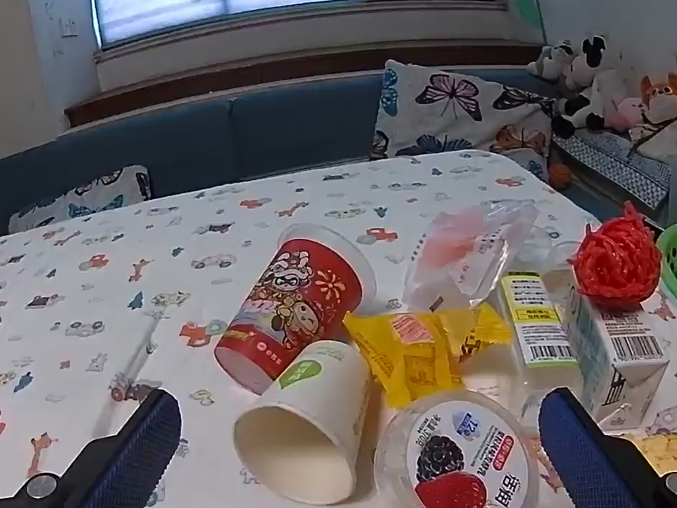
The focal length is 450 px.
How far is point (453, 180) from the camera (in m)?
0.634
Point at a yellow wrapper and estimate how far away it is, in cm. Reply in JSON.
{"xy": [406, 348], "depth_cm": 27.8}
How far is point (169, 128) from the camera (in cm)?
132.2
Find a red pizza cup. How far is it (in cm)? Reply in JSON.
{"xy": [319, 276], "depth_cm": 31.7}
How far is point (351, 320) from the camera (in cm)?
31.0
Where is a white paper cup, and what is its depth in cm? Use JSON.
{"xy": [298, 439], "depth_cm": 24.9}
